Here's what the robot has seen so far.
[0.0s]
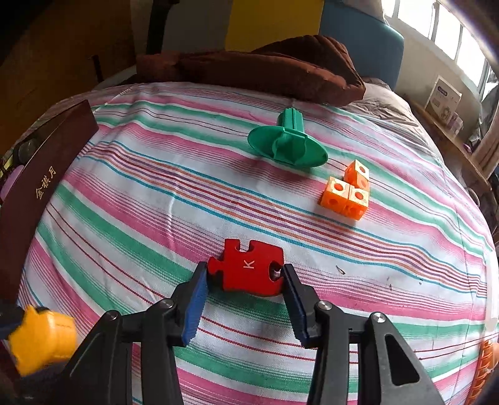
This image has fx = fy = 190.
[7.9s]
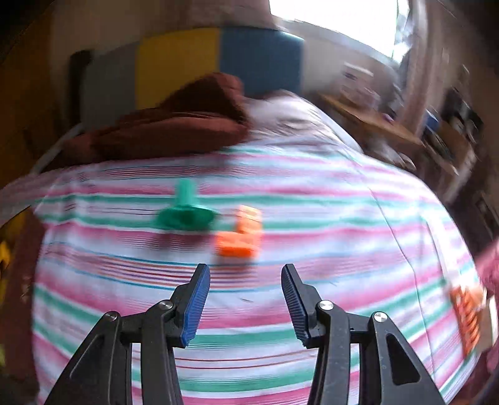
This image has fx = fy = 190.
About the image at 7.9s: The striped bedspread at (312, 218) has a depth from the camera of 24.9 cm.
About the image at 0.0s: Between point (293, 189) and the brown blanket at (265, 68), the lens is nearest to point (293, 189).
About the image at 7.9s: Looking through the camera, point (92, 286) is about 15.6 cm away.
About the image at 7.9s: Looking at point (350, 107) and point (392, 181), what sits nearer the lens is point (392, 181).
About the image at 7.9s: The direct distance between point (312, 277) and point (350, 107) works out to 93.0 cm.
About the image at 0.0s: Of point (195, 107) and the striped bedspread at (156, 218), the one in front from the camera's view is the striped bedspread at (156, 218).
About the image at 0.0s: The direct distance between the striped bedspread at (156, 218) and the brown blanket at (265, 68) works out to 27.3 cm.
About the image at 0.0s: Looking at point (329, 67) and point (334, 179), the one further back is point (329, 67).
